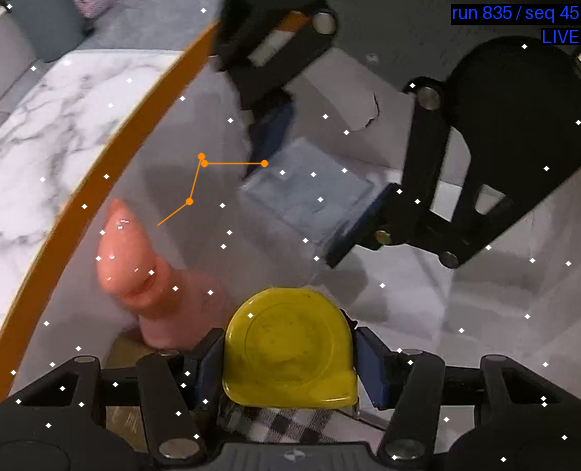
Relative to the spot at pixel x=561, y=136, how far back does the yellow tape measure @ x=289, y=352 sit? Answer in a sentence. The camera's distance to the yellow tape measure @ x=289, y=352 is greater than its distance to the spot at pixel x=561, y=136 by 5.6 cm.
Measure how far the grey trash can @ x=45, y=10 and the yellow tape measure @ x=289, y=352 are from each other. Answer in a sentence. A straight line from the grey trash can @ x=45, y=10 to the yellow tape measure @ x=289, y=352 would be 160.7 cm long.
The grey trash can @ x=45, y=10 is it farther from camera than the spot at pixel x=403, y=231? yes
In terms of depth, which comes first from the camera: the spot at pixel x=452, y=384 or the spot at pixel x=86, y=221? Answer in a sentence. In the comparison between the spot at pixel x=452, y=384 and the spot at pixel x=86, y=221, the closer to the camera is the spot at pixel x=452, y=384.
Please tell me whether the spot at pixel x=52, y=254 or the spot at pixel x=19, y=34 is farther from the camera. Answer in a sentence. Of the spot at pixel x=52, y=254 and the spot at pixel x=19, y=34, the more distant from the viewpoint is the spot at pixel x=19, y=34.
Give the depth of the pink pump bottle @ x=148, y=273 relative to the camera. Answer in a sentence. The distance from the camera to the pink pump bottle @ x=148, y=273 is 13.5 cm.
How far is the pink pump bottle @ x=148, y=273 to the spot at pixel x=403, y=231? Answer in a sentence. A string stretched from the pink pump bottle @ x=148, y=273 to the spot at pixel x=403, y=231 would measure 10.0 cm.
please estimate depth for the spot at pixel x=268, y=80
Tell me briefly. The depth of the spot at pixel x=268, y=80 is 14.6 cm.
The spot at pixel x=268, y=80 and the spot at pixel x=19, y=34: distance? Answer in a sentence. Measured in 3D, the distance from the spot at pixel x=268, y=80 to the spot at pixel x=19, y=34 is 171.2 cm.
